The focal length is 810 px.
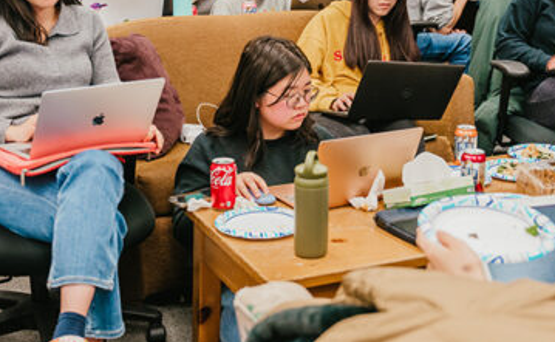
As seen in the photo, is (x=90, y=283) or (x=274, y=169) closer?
(x=90, y=283)

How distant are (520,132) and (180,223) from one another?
4.54 ft

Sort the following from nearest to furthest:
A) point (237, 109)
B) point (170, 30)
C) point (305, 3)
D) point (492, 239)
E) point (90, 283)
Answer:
point (492, 239)
point (90, 283)
point (237, 109)
point (170, 30)
point (305, 3)

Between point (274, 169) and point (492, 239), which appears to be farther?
point (274, 169)

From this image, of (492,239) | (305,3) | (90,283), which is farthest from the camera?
(305,3)

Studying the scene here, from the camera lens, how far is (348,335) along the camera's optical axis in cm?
69

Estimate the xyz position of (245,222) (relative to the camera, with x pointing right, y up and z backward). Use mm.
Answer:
(-72, -115, -1850)

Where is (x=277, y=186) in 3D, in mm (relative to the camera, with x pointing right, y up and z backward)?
(1, -40, -2142)

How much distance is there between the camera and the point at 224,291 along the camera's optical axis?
6.80ft

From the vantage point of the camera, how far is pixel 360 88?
247cm

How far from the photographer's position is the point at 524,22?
303cm

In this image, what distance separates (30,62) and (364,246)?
41.0 inches

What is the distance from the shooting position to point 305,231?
1.66m

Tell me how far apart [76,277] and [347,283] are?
46.3 inches

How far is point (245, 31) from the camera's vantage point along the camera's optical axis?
9.72 ft

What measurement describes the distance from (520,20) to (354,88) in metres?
0.71

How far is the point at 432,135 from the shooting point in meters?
2.87

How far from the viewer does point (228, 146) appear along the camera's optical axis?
2198 mm

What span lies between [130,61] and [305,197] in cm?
117

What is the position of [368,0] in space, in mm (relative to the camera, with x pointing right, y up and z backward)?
(328, 612, -2896)

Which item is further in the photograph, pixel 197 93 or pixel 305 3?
pixel 305 3

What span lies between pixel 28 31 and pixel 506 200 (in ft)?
4.35

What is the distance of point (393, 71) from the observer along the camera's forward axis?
244 cm
